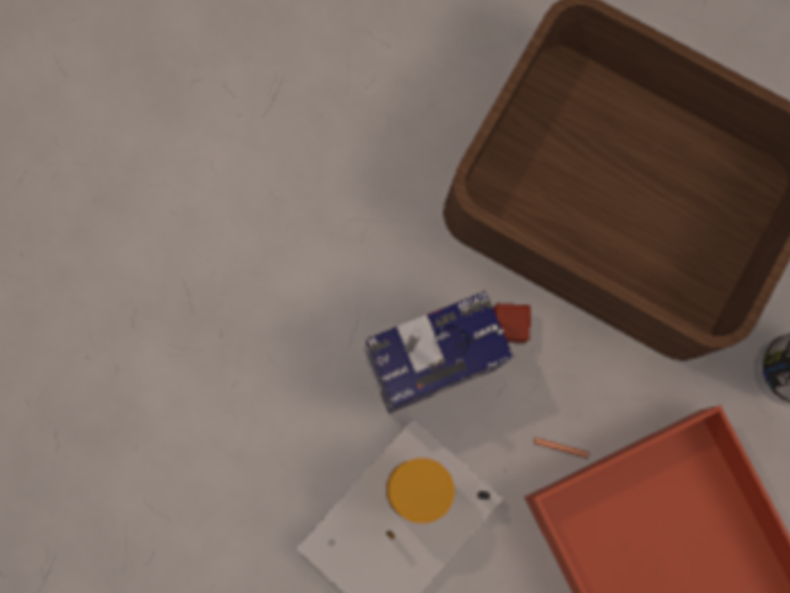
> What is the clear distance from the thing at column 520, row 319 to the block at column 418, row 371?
5 mm
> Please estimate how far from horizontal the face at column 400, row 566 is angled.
0°
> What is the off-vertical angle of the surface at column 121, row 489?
90°
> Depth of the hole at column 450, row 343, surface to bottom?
5 mm
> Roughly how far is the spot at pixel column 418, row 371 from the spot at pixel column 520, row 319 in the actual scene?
99 mm
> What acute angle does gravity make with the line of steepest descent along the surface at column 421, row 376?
90°
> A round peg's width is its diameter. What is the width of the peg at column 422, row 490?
39 mm
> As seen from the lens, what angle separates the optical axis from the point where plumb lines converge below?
10°
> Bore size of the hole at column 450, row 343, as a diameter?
21 mm
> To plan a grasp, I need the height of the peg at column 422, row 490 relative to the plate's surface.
56 mm
